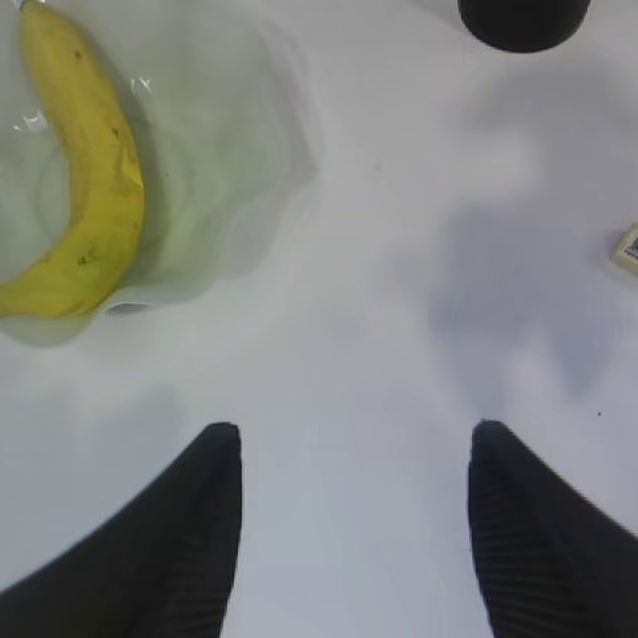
If someone meant to list the bottle at [509, 25] and the banana from left to right but mistakenly went right to left, which would they name first, the banana or the bottle at [509, 25]?
The bottle.

Reading the photo as a north-up map, which of the bottle at [509, 25] or the banana would you reach first when walking in from its northern edge?
The bottle.

If the robot grabbed the bottle at [509, 25] when it meant to grab the banana, did it err to the right or left?
Right.

